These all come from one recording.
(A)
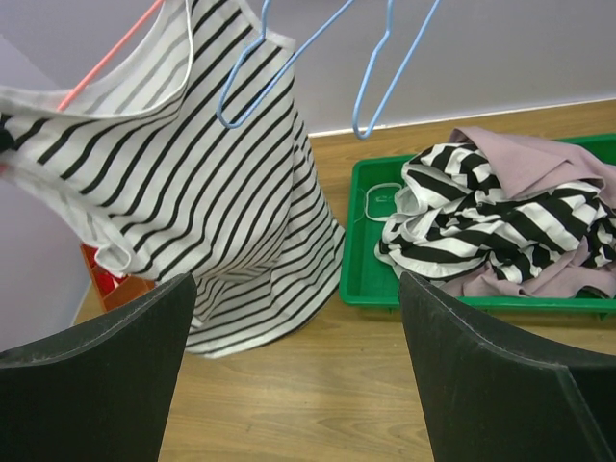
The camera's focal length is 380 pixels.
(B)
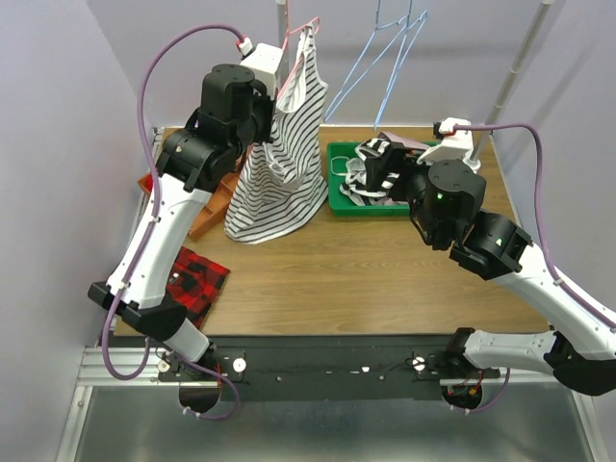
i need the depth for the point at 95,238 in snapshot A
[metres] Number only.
0.319

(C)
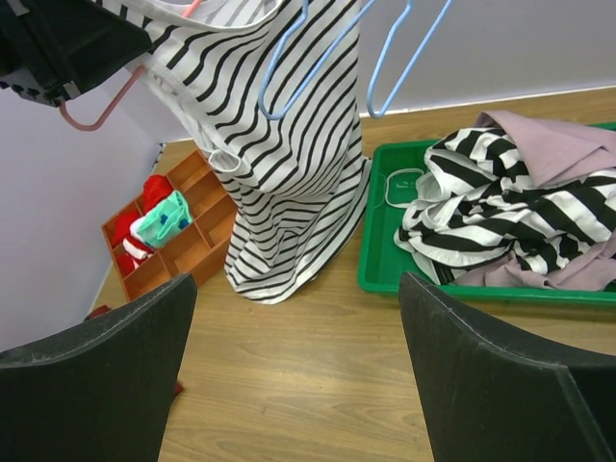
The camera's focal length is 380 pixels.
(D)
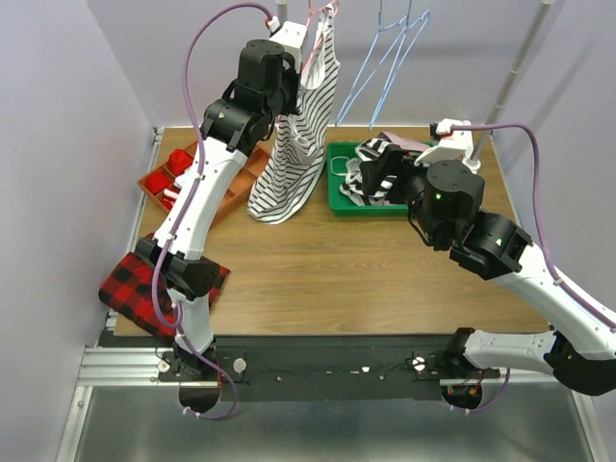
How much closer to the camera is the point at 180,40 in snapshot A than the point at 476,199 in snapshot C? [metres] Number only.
0.167

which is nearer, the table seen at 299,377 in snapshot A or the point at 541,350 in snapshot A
point at 541,350 in snapshot A

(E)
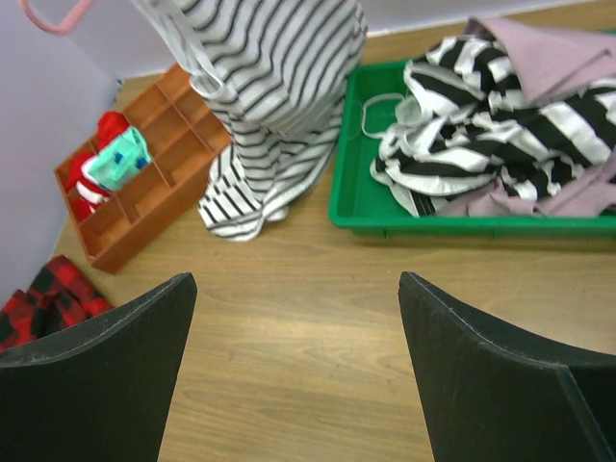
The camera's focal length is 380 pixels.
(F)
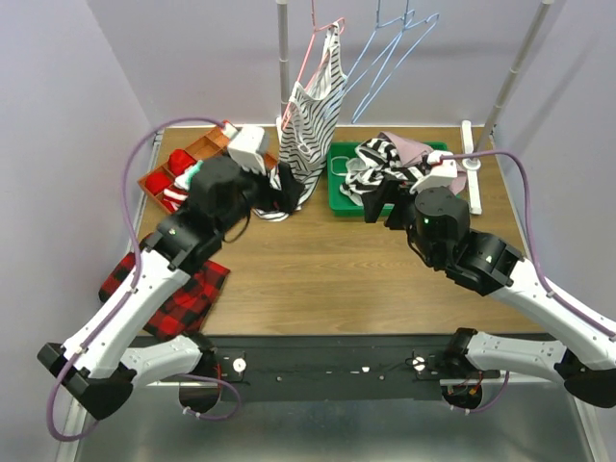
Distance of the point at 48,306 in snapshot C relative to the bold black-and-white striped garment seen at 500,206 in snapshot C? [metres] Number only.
0.798

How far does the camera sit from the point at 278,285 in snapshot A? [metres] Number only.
0.538

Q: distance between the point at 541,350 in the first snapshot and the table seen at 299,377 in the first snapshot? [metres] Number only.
0.501

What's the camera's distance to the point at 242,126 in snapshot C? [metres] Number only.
0.363

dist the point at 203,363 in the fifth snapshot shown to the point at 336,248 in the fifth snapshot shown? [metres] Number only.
0.235

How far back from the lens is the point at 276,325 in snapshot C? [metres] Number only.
0.585

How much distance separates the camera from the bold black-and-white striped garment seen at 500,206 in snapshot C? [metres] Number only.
0.463

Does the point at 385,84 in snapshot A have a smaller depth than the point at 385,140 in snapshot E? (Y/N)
N.

